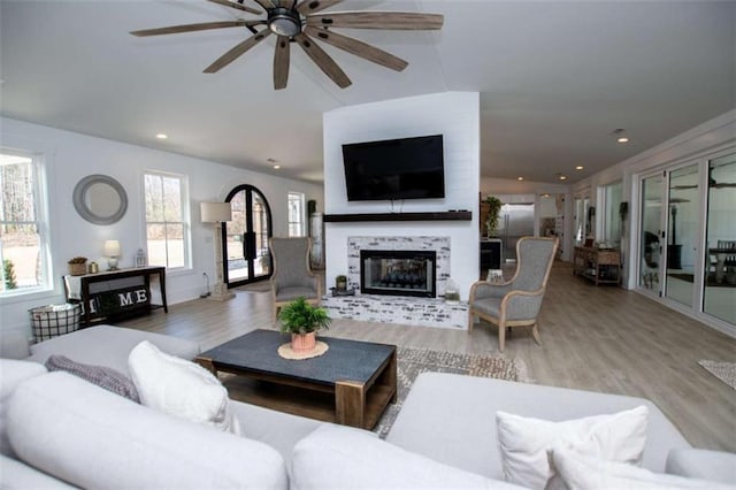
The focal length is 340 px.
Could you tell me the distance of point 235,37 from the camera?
2.64 meters

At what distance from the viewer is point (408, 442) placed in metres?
1.32

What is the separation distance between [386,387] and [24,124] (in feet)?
17.0

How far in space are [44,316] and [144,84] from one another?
2.82 metres

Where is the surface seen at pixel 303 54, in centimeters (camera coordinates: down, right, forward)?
(-165, -56, 294)

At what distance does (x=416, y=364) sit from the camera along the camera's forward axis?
302 centimetres

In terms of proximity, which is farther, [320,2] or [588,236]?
[588,236]

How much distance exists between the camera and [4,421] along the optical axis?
104 cm

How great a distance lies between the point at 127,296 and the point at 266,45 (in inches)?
154

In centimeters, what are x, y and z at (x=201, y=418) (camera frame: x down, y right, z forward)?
(56, -54, 109)

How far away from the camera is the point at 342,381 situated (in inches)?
74.5

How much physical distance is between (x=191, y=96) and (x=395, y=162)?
7.78 ft

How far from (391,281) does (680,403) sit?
304 centimetres

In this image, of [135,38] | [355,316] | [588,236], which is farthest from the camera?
[588,236]

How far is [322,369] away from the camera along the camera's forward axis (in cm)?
206

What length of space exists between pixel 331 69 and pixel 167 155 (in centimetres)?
470

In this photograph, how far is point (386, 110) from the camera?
14.3 feet

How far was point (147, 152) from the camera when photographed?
215 inches

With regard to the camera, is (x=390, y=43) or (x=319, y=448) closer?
(x=319, y=448)

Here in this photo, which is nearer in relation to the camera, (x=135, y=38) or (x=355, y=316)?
(x=135, y=38)

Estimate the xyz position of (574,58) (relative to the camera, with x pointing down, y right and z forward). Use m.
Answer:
(-1.56, 1.73, 2.83)

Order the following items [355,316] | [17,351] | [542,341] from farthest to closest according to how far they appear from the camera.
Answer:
[355,316], [542,341], [17,351]

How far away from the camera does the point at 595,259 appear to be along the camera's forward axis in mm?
6711
